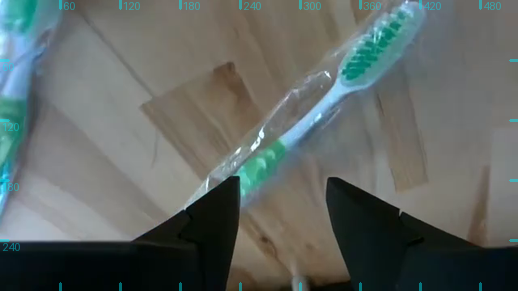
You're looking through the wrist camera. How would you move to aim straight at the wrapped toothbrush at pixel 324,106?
1.5 centimeters to the right and 3.5 centimeters up
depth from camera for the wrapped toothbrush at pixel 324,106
10.5 centimeters
